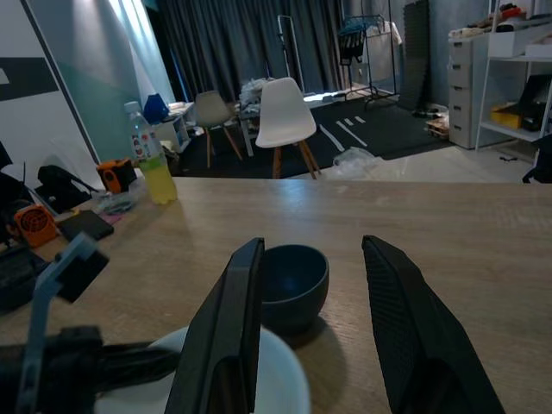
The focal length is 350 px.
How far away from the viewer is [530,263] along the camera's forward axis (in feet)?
1.156

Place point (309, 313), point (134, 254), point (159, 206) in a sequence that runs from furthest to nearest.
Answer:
point (159, 206) > point (134, 254) > point (309, 313)

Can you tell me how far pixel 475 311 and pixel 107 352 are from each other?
301 millimetres

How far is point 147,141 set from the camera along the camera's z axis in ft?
2.284

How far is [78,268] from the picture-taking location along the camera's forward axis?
0.215 metres

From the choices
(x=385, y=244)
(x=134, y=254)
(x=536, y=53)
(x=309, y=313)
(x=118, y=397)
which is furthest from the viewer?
(x=536, y=53)

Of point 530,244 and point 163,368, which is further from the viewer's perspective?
point 530,244

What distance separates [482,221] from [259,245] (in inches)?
16.72

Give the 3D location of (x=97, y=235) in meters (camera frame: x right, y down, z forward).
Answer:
(-0.333, 0.061, 0.644)

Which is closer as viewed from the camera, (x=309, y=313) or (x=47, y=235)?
(x=309, y=313)

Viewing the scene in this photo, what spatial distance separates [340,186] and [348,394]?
15.55 inches

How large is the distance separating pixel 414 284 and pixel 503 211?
442 millimetres

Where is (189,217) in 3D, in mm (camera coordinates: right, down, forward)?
(-163, 29, 641)

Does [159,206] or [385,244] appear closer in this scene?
[385,244]

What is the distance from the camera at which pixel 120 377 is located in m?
0.230

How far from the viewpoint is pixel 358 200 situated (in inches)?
22.03

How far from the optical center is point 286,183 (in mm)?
675

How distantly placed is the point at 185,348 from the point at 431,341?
0.158 feet

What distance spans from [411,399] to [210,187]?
70.0 cm

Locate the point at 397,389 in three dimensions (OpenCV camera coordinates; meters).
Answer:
(0.025, 0.040, 0.075)

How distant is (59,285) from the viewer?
0.208 metres

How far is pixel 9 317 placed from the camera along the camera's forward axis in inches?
18.14

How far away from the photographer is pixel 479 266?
1.200 ft
